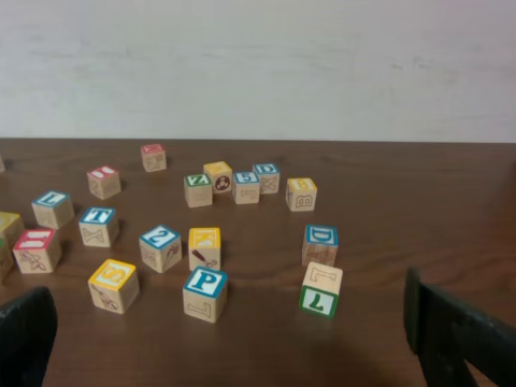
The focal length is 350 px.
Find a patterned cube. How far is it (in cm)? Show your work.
Position in the image: (159, 242)
Opposite edges: (143, 260), (179, 235)
Size in pixels = √((179 - 143)² + (260 - 235)²) = 44 px
Actual size ≈ 4.3 cm
Depth = focal length × actual size / size in pixels = 350 × 4.3 / 44 = 34.2 cm
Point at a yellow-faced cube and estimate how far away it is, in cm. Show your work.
Position in the image: (300, 192)
Opposite edges: (301, 178), (301, 211)
Size in pixels = 211 - 178 = 33 px
Actual size ≈ 4.0 cm
Depth = focal length × actual size / size in pixels = 350 × 4.0 / 33 = 42.4 cm
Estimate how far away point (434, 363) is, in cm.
8.5
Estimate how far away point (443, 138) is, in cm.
63.8
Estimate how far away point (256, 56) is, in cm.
55.8
